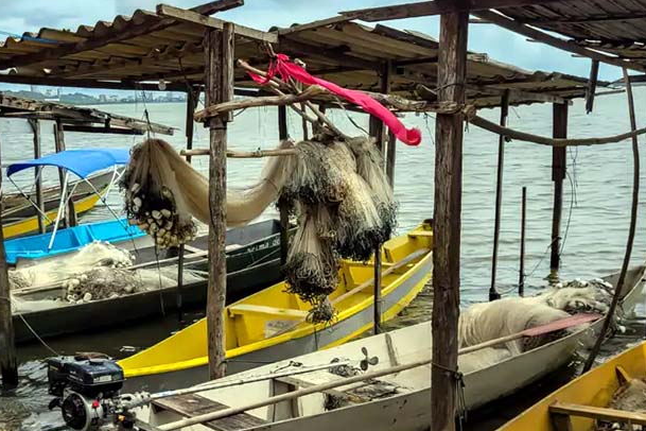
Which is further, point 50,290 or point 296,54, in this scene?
point 50,290

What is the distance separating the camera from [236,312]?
28.6 ft

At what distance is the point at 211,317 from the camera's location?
6.44 m

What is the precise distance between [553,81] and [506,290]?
4.90 meters

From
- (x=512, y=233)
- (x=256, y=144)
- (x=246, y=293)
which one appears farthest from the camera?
(x=256, y=144)

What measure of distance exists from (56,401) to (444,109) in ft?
9.84

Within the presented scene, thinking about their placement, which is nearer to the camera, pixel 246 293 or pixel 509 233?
pixel 246 293

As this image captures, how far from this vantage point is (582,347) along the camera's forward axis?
9868mm

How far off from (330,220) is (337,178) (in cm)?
40

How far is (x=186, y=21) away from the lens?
6062 mm

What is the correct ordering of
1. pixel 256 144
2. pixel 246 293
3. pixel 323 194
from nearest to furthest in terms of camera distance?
pixel 323 194 → pixel 246 293 → pixel 256 144

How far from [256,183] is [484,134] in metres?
58.7

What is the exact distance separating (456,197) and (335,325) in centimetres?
423

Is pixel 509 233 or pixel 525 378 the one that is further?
pixel 509 233

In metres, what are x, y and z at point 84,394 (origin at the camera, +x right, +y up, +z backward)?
(-1.44, -1.08, -4.60)

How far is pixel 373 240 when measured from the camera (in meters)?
7.26

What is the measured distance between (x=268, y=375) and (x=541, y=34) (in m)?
3.32

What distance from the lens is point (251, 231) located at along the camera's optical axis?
50.7 ft

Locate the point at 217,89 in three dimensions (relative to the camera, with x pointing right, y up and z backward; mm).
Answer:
(-871, 1041, -6424)

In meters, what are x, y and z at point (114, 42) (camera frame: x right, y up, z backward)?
(-1.80, 1.48, -6.65)

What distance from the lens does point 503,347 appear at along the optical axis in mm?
8026

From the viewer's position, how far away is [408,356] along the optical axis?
7920 millimetres

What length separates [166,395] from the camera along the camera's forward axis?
5.28m
